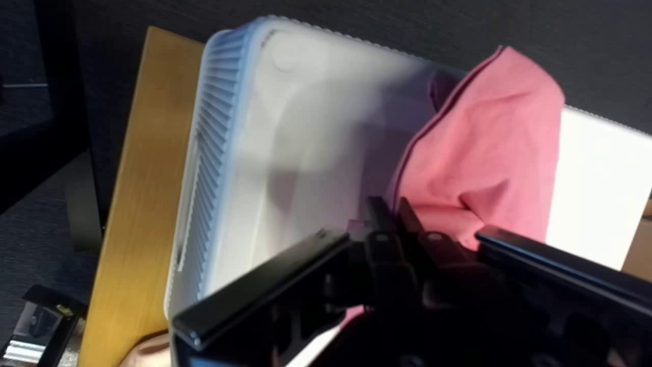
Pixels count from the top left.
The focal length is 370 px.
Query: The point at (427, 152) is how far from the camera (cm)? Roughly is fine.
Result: 16 centimetres
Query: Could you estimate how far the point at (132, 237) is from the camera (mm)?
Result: 345 millimetres
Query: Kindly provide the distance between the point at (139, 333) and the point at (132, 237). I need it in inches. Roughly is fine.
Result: 4 inches
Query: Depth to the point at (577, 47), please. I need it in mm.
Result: 1289 millimetres
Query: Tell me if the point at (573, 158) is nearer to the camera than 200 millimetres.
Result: no
